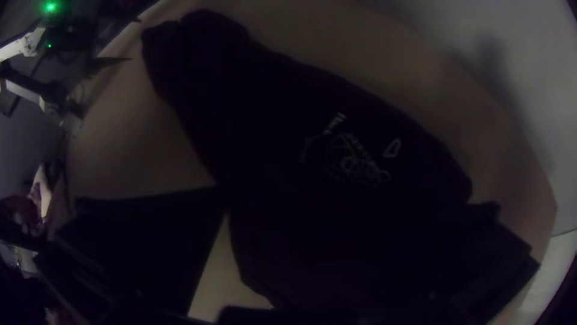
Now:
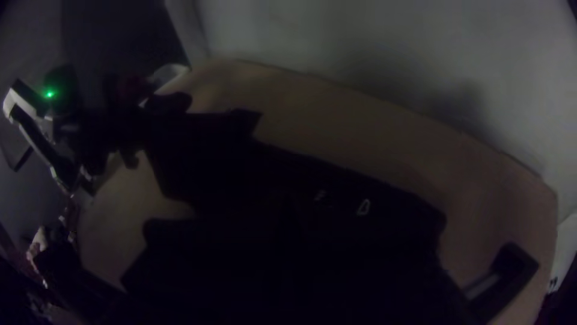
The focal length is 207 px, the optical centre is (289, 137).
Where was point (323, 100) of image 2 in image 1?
[347, 15]
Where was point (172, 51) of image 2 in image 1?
out of view
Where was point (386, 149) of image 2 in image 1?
[413, 84]
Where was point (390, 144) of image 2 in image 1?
[419, 80]
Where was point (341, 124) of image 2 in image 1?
[365, 43]
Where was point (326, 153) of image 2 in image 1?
[344, 72]
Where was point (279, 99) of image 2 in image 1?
[295, 6]
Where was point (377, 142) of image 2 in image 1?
[404, 73]
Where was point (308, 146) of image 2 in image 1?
[324, 60]
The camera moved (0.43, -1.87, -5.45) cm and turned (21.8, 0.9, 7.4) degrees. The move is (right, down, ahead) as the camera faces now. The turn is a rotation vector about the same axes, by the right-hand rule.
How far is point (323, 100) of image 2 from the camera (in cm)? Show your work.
Same point in image 1: (347, 15)
Lens distortion: too large to triangulate
Estimated depth: about 42.8 cm
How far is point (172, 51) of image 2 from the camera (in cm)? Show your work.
Same point in image 1: out of view, so can't triangulate
Estimated depth: about 143.0 cm
